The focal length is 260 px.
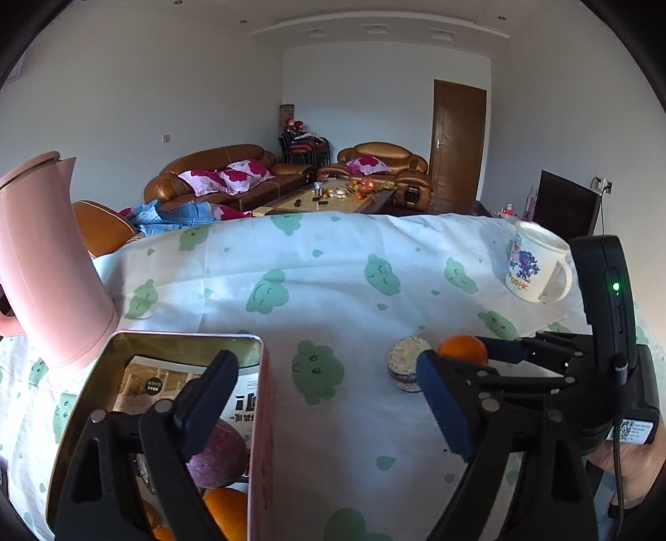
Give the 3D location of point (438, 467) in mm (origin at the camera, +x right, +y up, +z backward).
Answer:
(78, -127, -130)

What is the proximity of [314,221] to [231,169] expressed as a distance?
266.0cm

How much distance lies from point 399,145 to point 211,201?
3104mm

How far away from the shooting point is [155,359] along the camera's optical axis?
0.19 meters

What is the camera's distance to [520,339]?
0.530 feet

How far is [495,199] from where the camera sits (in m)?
2.88

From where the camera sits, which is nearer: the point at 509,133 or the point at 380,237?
the point at 380,237

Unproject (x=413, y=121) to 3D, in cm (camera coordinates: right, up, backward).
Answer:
(137.2, 256.6, -322.2)

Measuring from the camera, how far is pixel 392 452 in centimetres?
14.5

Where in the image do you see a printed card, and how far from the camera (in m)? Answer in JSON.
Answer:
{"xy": [154, 383], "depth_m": 0.177}

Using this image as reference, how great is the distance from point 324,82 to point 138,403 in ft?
15.33

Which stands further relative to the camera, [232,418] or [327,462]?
[232,418]

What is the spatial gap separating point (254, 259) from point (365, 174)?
3146mm

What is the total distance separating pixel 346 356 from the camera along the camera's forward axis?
22.2 cm

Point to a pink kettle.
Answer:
[46, 266]

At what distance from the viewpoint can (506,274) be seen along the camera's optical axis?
32.6 cm

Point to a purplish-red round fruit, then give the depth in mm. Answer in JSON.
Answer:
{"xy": [217, 454], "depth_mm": 100}

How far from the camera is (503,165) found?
2539 mm

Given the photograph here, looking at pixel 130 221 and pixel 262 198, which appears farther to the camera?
pixel 262 198

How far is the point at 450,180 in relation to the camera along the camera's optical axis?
3.54 metres

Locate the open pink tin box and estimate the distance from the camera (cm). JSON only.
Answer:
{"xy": [261, 416], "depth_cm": 13.1}
